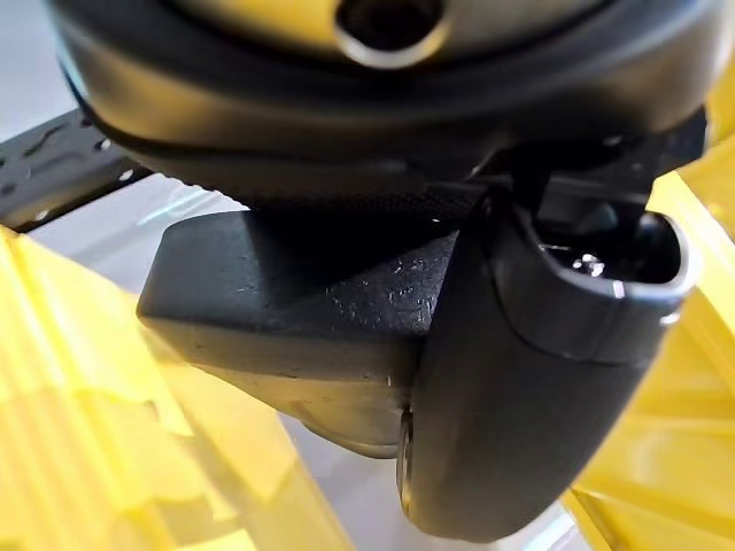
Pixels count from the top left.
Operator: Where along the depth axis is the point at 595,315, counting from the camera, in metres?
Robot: around 0.055 m
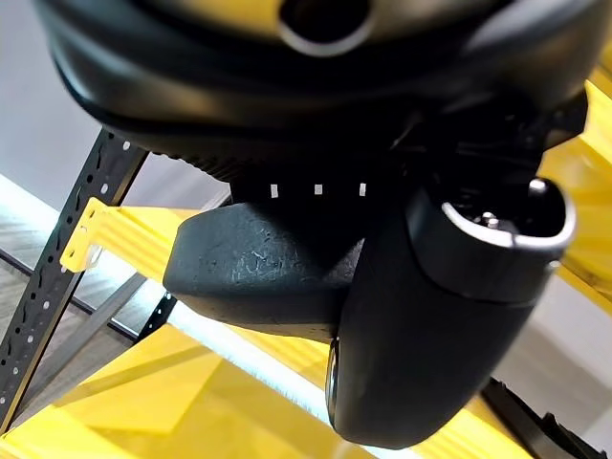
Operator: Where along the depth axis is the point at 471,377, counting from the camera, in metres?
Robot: around 0.072 m
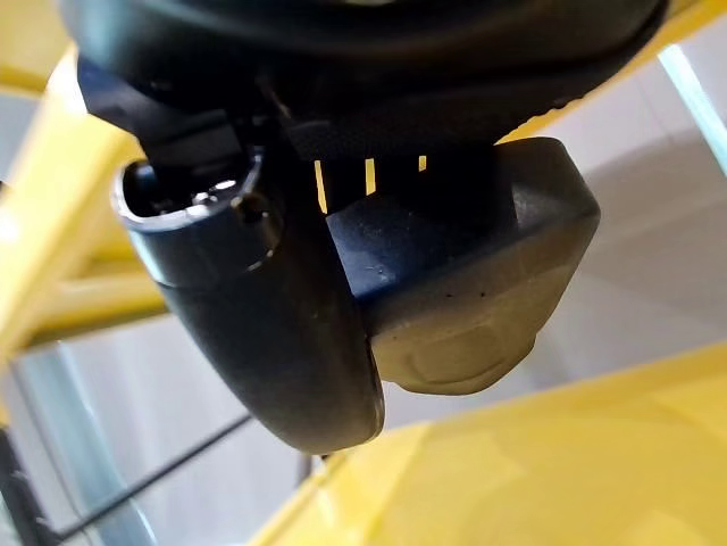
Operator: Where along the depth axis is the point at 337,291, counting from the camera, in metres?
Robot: around 0.068 m
